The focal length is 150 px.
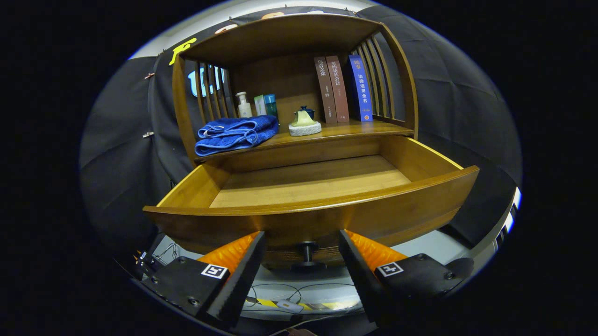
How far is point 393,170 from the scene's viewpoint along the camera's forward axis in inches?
13.28

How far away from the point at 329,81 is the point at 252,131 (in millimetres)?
294

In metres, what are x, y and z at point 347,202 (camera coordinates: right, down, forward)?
(0.036, 0.026, 0.116)

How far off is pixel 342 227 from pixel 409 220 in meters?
0.078

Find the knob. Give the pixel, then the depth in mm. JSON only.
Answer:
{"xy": [306, 249], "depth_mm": 130}

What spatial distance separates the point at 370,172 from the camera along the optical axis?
1.139 feet

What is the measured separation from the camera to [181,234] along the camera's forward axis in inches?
5.70

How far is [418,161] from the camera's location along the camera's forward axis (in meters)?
0.244

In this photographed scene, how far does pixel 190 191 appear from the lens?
25.6 centimetres

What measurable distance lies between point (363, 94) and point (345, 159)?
23.8cm

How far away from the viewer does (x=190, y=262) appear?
5.8 centimetres

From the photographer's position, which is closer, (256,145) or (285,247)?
(285,247)

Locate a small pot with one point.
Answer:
[307,110]

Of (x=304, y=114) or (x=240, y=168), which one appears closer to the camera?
(x=304, y=114)

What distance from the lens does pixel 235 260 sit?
0.082 metres

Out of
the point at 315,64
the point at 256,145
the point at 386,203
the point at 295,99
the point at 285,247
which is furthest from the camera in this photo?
the point at 295,99

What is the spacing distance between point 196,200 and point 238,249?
254 mm

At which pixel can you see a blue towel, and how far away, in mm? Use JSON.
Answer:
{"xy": [234, 134], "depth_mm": 291}

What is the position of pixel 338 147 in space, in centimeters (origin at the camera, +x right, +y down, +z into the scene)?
(10.3, -8.6, 41.6)

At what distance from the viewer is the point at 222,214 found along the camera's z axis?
4.81 inches

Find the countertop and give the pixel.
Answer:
(336, 131)
